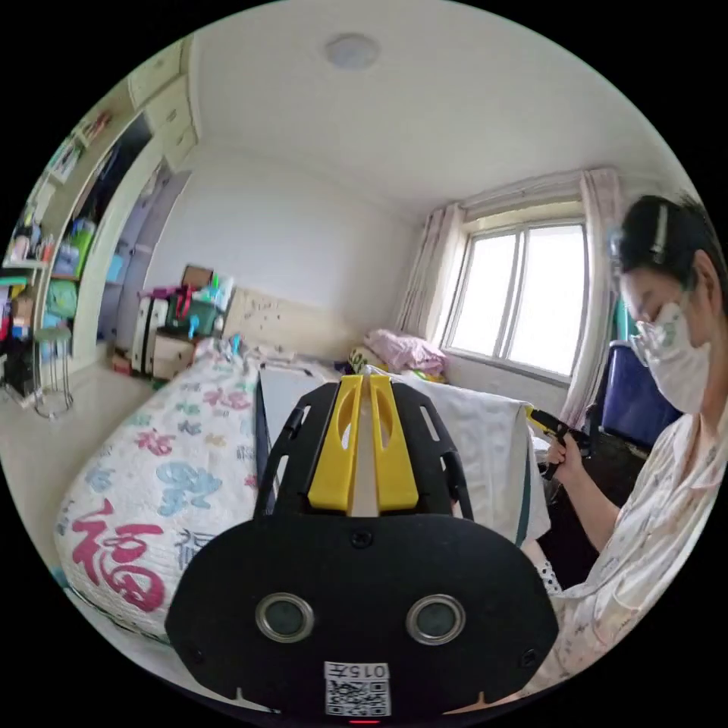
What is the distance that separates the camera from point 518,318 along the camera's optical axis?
12.723ft

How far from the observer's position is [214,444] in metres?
1.209

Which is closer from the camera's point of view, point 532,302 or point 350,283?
point 532,302

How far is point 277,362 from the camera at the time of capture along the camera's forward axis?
14.984 feet

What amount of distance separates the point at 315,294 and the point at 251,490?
17.606 feet

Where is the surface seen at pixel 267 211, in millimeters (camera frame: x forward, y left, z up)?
(4363, 2580, 4219)

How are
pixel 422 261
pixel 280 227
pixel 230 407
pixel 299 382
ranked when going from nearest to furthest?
pixel 230 407 → pixel 299 382 → pixel 280 227 → pixel 422 261

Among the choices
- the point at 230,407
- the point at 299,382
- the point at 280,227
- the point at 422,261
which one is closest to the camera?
the point at 230,407

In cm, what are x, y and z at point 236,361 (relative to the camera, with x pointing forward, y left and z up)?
(357.3, 239.7, 20.2)

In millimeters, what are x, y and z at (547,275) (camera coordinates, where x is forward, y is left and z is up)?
(3213, -3802, 2006)

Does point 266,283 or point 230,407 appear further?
point 266,283

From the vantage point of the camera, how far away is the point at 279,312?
528.2 centimetres

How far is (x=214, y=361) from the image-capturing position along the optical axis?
308.8cm

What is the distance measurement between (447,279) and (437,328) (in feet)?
4.588

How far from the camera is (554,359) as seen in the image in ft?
9.926

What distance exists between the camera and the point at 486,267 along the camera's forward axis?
15.656 feet

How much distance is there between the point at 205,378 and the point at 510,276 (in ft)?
20.326

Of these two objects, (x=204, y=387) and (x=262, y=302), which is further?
(x=262, y=302)

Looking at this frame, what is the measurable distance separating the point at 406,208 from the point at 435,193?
50.84 inches

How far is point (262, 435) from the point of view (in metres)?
1.503

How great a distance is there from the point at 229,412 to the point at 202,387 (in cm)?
68.0

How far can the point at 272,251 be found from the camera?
4.749 metres

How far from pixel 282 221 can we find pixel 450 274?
15.585 ft
